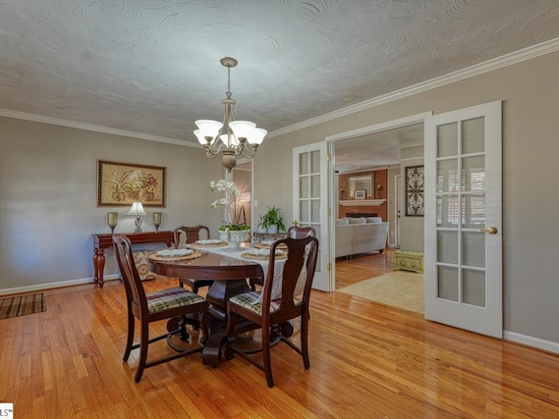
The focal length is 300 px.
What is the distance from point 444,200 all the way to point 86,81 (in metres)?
3.65

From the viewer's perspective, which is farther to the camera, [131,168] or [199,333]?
[131,168]

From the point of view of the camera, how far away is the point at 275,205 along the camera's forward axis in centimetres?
476

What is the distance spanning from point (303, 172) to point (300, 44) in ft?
7.28

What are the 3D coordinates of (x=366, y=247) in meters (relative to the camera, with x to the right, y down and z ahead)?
(2.02, 0.88, 6.89)

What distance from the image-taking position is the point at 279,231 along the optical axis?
4605 mm

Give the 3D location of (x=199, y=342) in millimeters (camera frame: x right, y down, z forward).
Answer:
(-662, 1111, 2479)

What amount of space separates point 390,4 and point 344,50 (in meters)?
0.55

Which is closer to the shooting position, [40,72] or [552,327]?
[552,327]

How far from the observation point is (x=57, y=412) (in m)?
1.62

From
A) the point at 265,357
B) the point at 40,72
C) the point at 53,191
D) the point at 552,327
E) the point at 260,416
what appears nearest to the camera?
the point at 260,416

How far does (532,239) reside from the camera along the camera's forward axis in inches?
94.1

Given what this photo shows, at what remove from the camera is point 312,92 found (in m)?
3.19

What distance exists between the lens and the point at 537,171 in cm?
237

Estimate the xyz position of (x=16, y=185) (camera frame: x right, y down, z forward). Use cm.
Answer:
(-342, -31, 387)

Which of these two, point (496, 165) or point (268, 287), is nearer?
point (268, 287)

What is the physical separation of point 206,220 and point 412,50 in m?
4.38

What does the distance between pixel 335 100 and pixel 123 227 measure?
3725 millimetres

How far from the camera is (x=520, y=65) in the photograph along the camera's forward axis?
2.44 metres

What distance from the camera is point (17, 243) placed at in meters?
3.88

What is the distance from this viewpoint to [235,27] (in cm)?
204

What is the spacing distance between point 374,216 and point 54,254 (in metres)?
7.94

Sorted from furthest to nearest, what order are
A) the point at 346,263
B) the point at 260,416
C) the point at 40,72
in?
the point at 346,263
the point at 40,72
the point at 260,416
